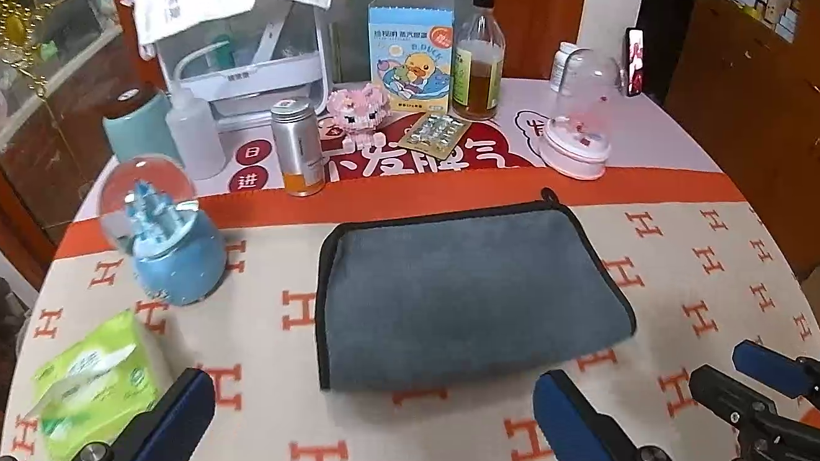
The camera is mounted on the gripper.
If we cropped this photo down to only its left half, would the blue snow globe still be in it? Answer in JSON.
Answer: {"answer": "yes"}
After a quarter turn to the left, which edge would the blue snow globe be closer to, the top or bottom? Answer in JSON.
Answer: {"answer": "bottom"}
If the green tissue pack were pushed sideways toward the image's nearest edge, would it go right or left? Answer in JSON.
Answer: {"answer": "left"}
